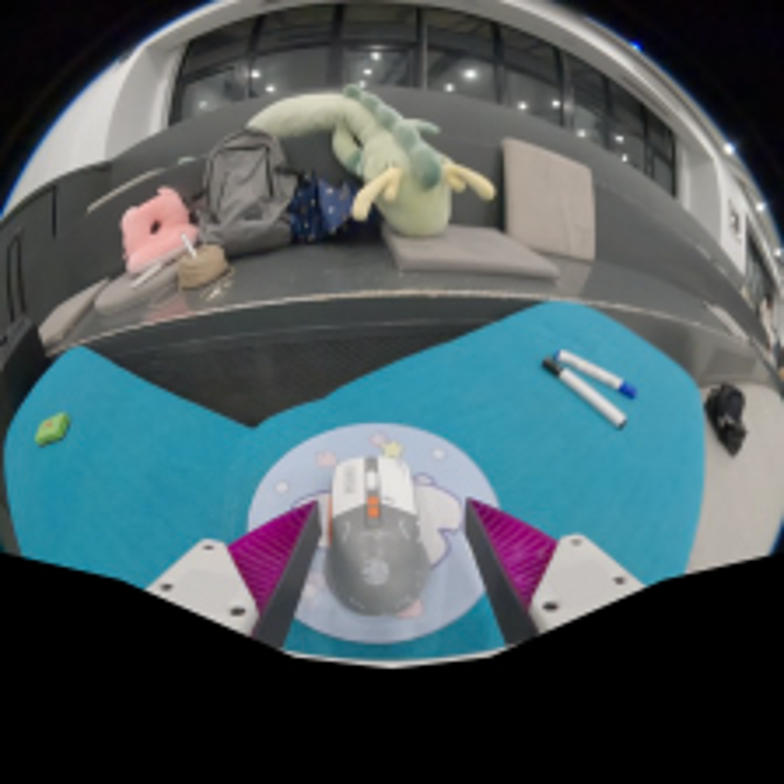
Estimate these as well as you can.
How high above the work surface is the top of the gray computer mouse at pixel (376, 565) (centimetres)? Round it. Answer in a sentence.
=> Measured up from the work surface, the highest point of the gray computer mouse at pixel (376, 565) is at 5 centimetres.
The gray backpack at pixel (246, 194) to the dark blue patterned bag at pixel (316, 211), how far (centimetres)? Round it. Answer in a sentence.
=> As the crow flies, the gray backpack at pixel (246, 194) to the dark blue patterned bag at pixel (316, 211) is 23 centimetres.
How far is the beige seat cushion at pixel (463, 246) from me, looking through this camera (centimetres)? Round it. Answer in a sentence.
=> The beige seat cushion at pixel (463, 246) appears at a camera distance of 76 centimetres.
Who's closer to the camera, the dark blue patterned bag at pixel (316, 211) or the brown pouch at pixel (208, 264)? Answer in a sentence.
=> Comparing how far the dark blue patterned bag at pixel (316, 211) and the brown pouch at pixel (208, 264) are from the camera, the nearer is the brown pouch.
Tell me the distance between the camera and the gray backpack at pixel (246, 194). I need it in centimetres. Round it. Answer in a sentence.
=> The camera depth at the gray backpack at pixel (246, 194) is 69 centimetres.
